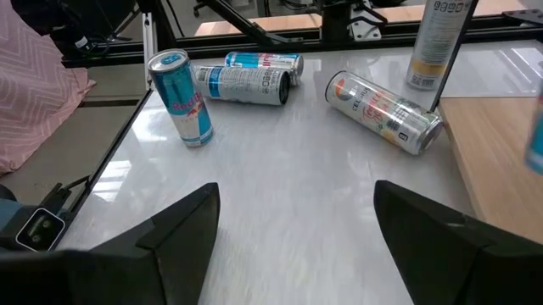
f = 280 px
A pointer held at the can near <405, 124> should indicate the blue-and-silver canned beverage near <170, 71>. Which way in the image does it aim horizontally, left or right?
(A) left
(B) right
(A) left
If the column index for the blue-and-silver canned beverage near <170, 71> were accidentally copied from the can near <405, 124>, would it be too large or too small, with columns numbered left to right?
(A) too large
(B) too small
(A) too large
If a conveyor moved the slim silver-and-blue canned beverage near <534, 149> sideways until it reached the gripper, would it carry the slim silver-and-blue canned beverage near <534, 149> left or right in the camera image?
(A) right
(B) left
(B) left
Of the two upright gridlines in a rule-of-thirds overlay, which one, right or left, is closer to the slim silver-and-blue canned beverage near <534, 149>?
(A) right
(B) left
(A) right
